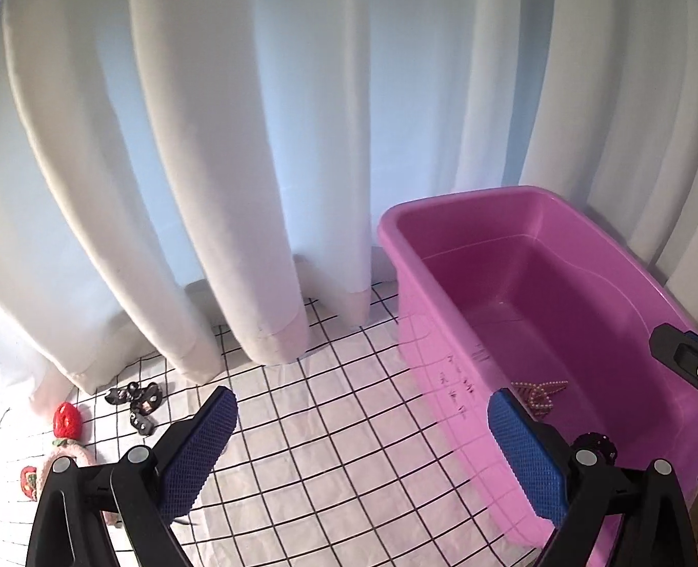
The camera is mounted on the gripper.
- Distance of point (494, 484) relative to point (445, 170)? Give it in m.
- My estimate is 0.335 metres.
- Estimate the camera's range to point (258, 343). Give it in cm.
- It's roughly 34.2 centimetres from the lens.
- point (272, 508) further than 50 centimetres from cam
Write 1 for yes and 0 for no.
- 0
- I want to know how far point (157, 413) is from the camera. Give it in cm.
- Approximately 32.7 centimetres.
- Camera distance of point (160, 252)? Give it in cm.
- Estimated at 28.0 centimetres.
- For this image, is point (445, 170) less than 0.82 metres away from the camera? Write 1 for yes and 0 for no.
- 1
